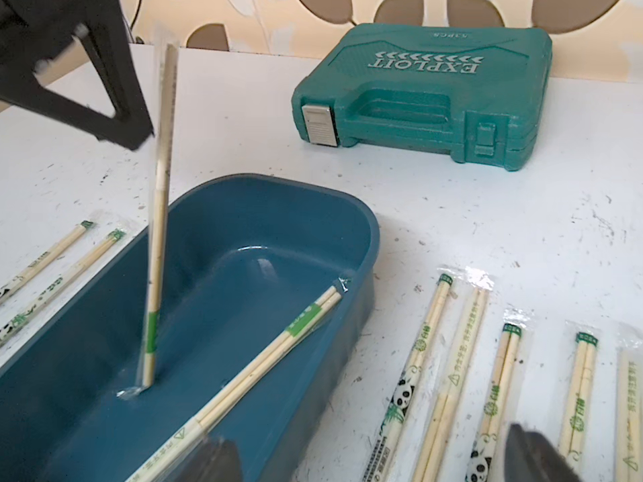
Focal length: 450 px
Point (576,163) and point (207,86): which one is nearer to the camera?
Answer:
point (576,163)
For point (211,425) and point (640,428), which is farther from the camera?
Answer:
point (211,425)
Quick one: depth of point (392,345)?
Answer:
30.5 cm
